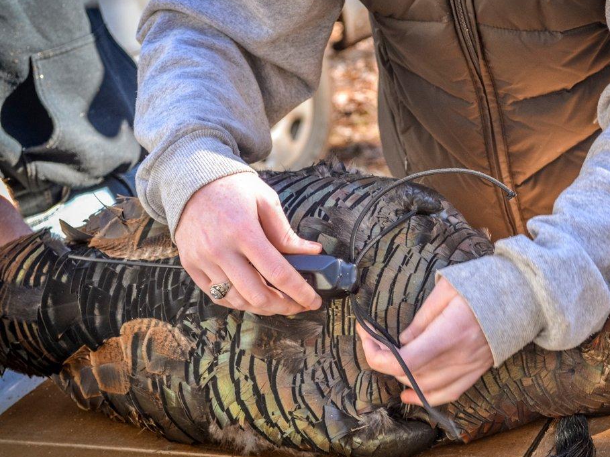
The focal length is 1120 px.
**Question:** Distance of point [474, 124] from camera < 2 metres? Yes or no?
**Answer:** yes

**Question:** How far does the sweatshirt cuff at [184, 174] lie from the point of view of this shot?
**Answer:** 0.957 metres

